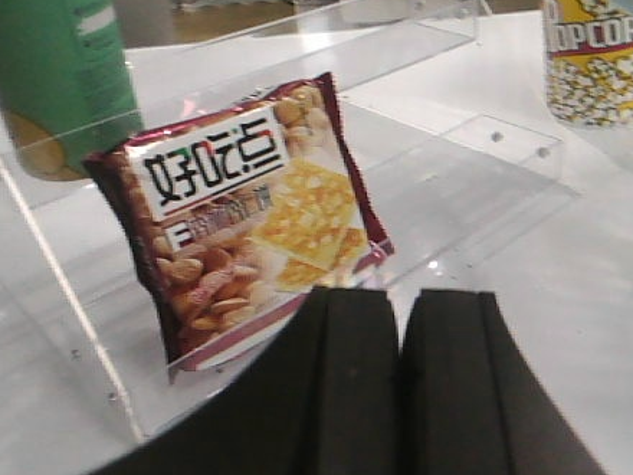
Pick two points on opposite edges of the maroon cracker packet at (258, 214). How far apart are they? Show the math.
Physical span ≈ 13.6 cm
Edge pixels: (136, 266), (359, 172)
Apparent span = √((359 - 136)² + (266 - 172)²) = 242 px
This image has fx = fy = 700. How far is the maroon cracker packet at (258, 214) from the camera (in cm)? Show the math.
Distance = focal length · physical span / apparent span = 700 · 13.6 / 242 = 39.3 cm
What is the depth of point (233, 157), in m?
0.361
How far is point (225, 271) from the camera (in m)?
0.360
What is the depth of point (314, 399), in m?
0.084
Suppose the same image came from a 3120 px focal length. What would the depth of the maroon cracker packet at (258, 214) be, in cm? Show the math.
Distance = focal length · physical span / apparent span = 3120 · 13.6 / 242 = 175.3 cm
